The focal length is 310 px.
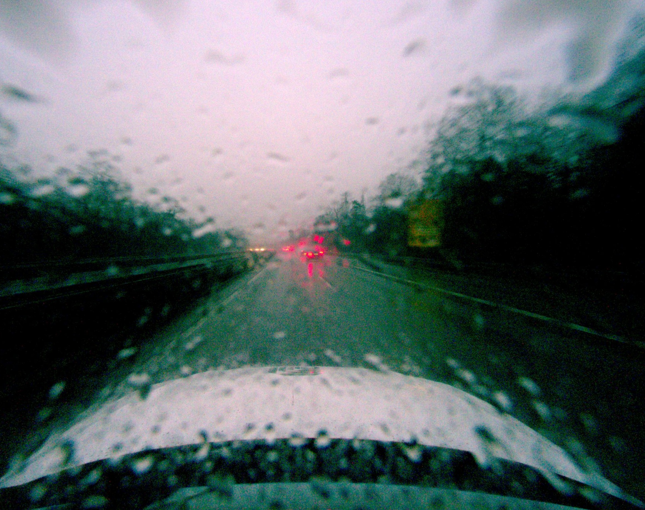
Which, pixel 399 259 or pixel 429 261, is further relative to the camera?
pixel 399 259

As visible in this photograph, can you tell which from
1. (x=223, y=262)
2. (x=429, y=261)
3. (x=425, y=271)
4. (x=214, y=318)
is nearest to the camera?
(x=214, y=318)

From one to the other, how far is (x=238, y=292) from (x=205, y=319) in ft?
14.1

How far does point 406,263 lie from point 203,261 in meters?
18.4

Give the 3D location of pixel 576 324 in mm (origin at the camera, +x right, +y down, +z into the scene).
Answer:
(4870, 1315, 6692)

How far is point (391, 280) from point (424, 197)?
7.48 metres

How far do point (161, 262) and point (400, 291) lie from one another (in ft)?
71.7

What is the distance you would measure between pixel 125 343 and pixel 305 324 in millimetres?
3356

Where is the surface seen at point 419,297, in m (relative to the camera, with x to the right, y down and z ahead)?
(7.97, 3.51, 27.43)

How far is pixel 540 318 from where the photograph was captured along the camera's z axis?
728 cm

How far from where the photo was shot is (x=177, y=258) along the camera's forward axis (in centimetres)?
1039

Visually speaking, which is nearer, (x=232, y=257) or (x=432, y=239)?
(x=232, y=257)

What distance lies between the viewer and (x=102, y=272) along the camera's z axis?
6.50 m

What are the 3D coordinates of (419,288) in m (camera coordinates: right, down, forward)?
(7.99, 2.78, 27.53)

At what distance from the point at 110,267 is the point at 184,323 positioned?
2.16 meters

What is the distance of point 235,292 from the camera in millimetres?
10779

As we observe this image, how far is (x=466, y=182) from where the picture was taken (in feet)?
86.9

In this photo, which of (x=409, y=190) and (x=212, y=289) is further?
(x=409, y=190)

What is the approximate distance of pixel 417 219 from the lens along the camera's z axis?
2741 centimetres

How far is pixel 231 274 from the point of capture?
15.2 meters

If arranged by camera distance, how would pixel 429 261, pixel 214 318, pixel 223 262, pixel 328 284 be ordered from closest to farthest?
pixel 214 318, pixel 328 284, pixel 223 262, pixel 429 261

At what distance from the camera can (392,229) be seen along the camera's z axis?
2781cm

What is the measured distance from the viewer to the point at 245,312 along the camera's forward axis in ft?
25.2
